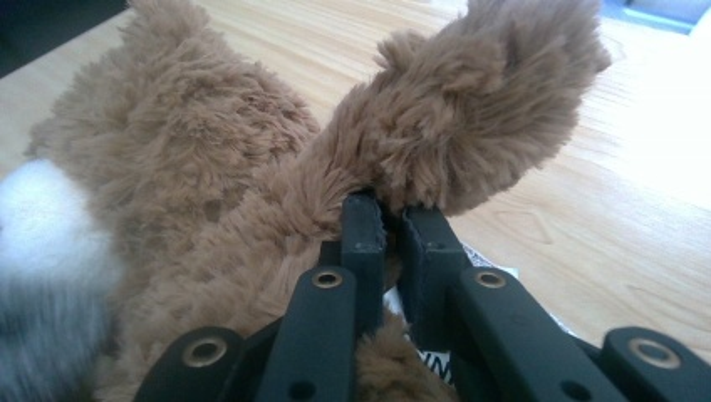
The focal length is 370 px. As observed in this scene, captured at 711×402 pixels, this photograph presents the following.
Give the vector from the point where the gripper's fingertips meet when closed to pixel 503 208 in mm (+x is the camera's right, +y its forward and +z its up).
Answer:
(74, 89, 2)

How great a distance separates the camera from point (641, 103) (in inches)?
9.24

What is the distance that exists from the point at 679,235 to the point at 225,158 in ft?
0.716

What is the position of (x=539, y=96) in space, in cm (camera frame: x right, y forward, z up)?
(4.2, 8.3, 2.4)

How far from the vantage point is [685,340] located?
155 millimetres

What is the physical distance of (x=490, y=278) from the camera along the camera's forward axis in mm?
73

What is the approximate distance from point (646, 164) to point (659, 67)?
0.095 metres

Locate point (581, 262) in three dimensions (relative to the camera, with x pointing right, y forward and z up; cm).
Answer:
(11.2, 17.9, -3.1)

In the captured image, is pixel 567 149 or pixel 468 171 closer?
pixel 468 171

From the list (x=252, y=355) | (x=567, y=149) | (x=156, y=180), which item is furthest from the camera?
(x=567, y=149)

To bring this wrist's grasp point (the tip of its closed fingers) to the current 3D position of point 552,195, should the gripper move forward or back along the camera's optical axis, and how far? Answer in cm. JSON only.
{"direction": "forward", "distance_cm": 9.1}

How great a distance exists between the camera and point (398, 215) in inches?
3.74

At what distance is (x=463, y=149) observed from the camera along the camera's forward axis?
8.9 centimetres

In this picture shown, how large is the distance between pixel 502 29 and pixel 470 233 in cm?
13.1

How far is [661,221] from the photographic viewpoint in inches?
7.35

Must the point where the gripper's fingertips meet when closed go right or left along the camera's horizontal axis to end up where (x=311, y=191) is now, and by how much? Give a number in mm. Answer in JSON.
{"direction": "left", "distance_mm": 20}

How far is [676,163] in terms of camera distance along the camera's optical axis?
206 millimetres

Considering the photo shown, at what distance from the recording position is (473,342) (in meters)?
0.065

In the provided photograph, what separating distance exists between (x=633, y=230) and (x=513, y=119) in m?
0.149

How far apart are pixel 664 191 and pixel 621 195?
22 mm

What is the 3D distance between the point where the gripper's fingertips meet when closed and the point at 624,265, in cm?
14.0

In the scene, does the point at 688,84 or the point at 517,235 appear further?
the point at 688,84

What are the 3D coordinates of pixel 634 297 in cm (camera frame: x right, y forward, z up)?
(12.9, 16.7, -4.5)

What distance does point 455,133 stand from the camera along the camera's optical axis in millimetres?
87

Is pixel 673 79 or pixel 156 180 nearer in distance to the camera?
pixel 156 180

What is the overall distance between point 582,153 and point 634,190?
34 millimetres

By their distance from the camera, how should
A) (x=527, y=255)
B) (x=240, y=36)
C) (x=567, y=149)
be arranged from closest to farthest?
(x=527, y=255)
(x=567, y=149)
(x=240, y=36)
